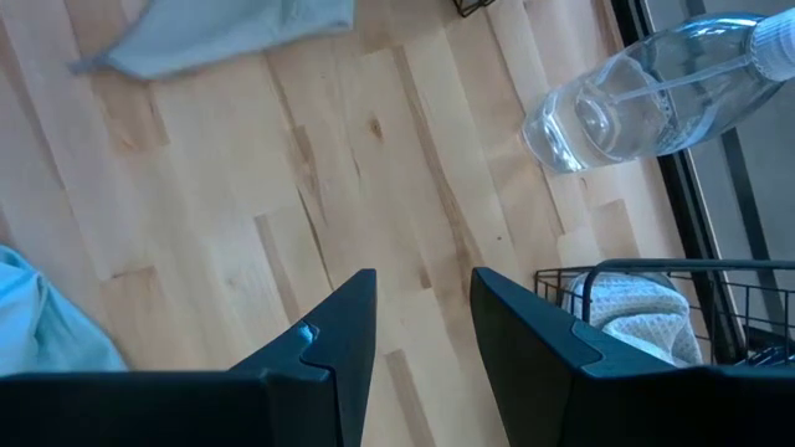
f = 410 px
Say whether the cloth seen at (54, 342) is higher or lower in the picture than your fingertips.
Lower.

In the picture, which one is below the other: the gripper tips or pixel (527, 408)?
Pixel (527, 408).

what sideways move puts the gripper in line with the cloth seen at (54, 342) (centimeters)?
Left by 27.7 centimeters.

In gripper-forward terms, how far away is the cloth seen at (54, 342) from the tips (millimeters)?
161 millimeters.

